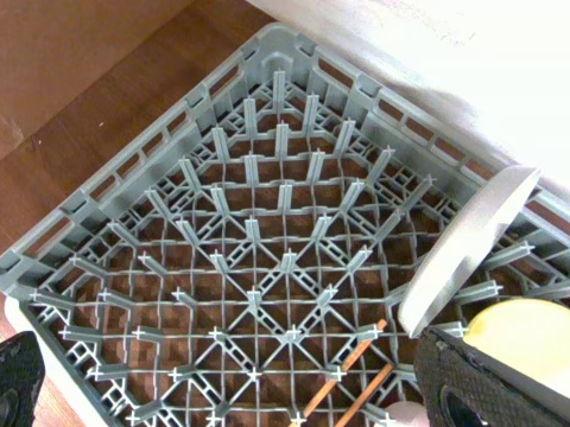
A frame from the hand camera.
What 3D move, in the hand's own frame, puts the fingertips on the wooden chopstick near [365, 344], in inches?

5.7 inches to the right, then 9.4 inches down, then 9.5 inches forward

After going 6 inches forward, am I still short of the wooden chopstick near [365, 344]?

yes

